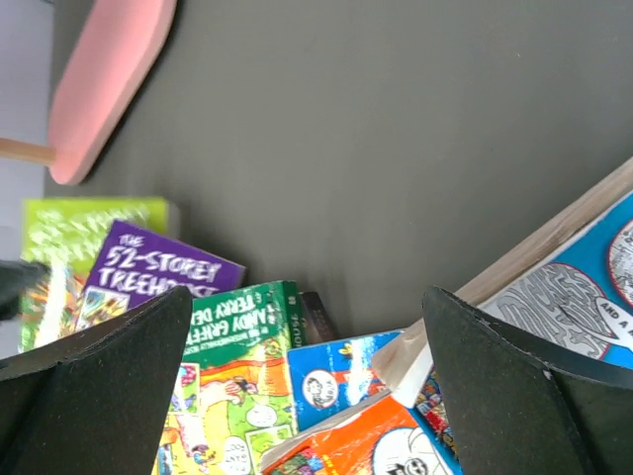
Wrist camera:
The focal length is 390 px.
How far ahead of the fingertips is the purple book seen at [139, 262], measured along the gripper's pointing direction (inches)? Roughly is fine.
5 in.
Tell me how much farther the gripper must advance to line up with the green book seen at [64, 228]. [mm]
164 mm.
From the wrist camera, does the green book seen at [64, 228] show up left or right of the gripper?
Left.
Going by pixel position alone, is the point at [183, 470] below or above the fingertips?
Below.
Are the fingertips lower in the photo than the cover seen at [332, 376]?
No.
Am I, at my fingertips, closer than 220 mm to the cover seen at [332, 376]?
Yes.
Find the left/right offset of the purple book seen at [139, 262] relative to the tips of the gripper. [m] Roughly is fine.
Left by 0.15 m.
